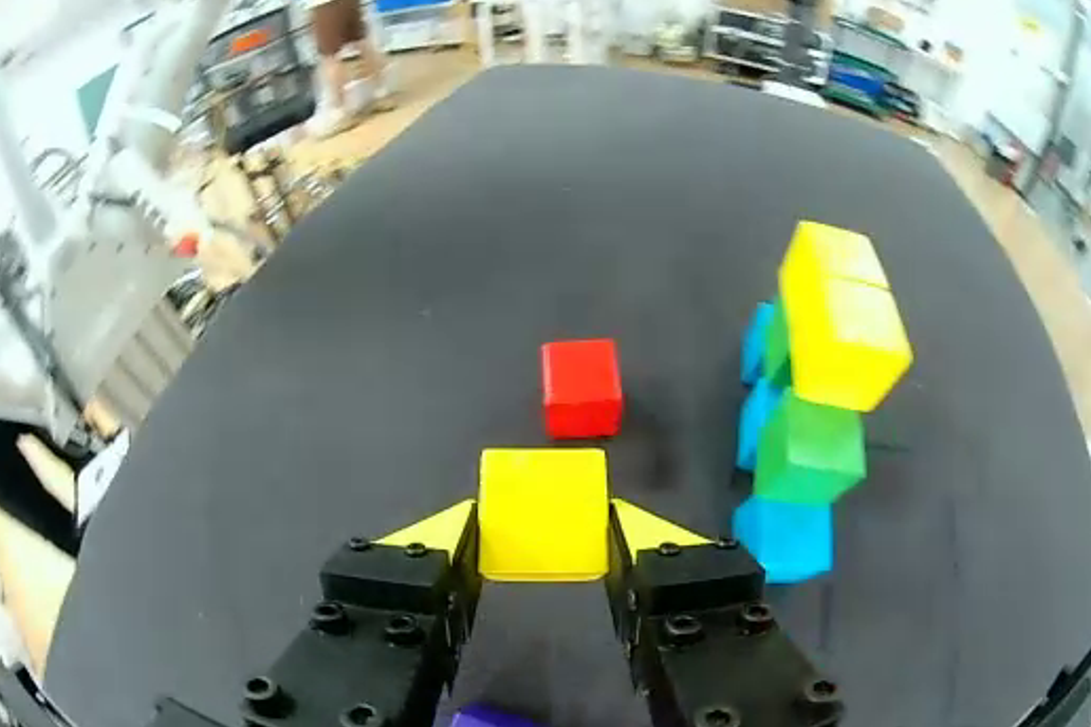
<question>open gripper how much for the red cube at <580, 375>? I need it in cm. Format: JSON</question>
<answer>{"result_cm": 3.0}</answer>
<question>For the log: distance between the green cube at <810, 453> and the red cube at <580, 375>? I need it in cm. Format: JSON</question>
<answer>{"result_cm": 9.3}</answer>
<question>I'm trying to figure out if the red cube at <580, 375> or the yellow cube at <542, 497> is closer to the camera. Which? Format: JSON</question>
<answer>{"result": "yellow cube"}</answer>
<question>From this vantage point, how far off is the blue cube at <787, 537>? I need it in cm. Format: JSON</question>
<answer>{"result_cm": 13.0}</answer>
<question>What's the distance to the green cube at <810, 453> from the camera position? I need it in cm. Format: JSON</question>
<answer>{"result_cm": 12.0}</answer>
